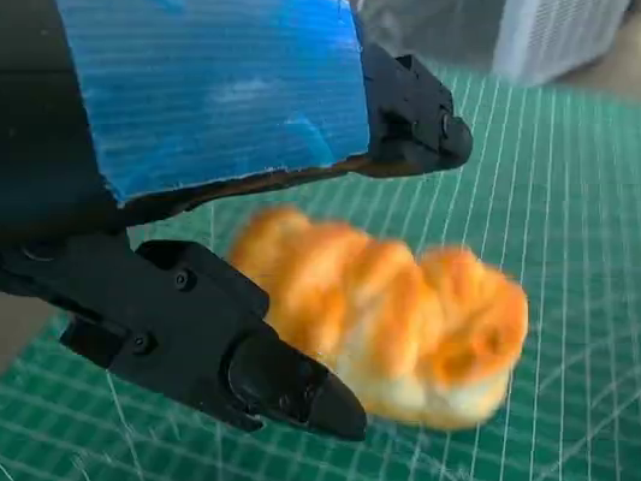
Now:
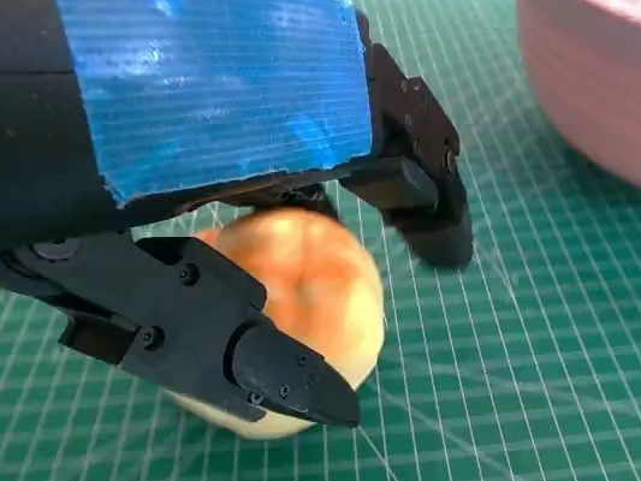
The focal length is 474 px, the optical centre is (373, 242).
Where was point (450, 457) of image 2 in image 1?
out of view
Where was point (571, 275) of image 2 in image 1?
out of view
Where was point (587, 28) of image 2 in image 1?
out of view
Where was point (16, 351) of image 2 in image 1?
out of view
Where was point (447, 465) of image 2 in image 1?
out of view
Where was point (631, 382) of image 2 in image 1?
out of view
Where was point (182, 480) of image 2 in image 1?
out of view
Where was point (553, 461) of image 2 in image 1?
out of view
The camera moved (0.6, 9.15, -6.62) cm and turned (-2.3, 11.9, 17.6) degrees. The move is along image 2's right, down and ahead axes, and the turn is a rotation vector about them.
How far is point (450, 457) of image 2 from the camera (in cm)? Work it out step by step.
Same point in image 1: out of view, so can't triangulate
Depth ~ 14.5 cm
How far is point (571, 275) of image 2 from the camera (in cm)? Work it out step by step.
Same point in image 1: out of view, so can't triangulate
Depth ~ 18.8 cm
